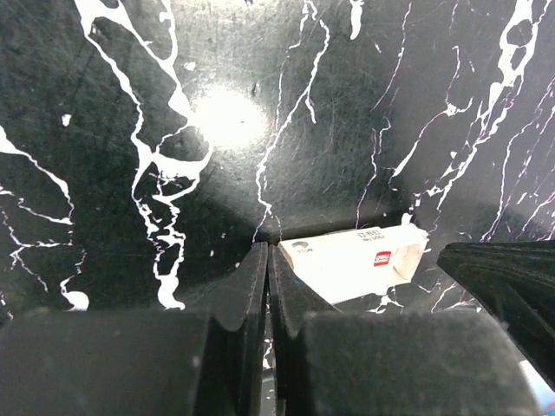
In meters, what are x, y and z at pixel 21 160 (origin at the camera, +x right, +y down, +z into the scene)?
(-0.073, -0.015, 0.097)

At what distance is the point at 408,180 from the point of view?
0.167 meters

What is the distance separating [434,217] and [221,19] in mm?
152

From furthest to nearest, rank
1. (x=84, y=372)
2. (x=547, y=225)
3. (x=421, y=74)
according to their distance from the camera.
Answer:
(x=547, y=225) > (x=421, y=74) > (x=84, y=372)

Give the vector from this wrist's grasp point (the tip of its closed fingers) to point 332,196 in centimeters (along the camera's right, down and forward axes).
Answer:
(2.9, -2.5, 0.3)

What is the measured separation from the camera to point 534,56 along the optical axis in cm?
16.0

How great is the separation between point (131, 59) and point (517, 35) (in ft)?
0.533

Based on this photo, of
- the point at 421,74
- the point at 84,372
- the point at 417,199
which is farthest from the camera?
the point at 417,199

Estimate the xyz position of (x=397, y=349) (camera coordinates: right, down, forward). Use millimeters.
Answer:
(12, 13, 31)

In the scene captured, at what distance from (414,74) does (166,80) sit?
9.8 centimetres

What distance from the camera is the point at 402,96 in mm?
141

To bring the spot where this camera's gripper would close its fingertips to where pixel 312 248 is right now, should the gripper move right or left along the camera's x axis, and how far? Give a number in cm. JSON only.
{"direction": "right", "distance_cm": 2.0}

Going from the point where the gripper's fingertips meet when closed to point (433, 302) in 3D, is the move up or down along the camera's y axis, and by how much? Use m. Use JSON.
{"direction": "down", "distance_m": 0.047}

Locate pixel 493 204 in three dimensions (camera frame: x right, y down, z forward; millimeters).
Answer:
(138, -4, 209)

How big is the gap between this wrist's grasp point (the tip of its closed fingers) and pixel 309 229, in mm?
23

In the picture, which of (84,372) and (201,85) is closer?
(84,372)

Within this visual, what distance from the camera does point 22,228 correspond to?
10.7cm

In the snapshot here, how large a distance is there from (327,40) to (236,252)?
0.293ft

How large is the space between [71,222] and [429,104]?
5.90 inches

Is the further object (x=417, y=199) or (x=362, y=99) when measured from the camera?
(x=417, y=199)

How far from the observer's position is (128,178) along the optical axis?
0.369 ft

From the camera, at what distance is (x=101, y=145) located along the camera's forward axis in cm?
10.4

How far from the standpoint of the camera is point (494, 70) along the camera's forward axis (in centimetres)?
15.4

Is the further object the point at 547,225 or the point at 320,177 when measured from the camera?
the point at 547,225

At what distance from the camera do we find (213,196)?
0.128 m

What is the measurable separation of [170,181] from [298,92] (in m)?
0.055

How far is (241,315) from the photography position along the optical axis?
2.88 inches
